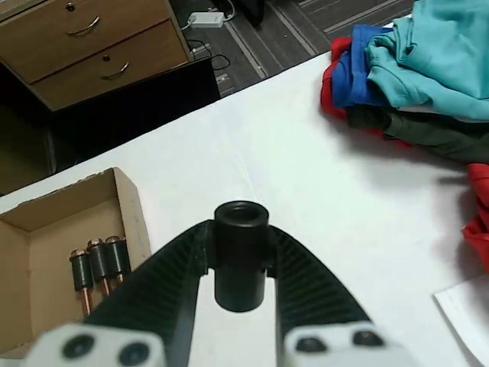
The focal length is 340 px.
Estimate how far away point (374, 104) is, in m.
0.358
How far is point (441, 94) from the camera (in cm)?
31.1
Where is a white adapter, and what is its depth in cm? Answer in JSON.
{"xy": [208, 17], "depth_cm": 168.3}
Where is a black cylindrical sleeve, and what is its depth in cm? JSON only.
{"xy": [241, 229], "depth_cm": 12.4}
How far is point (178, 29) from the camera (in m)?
1.151
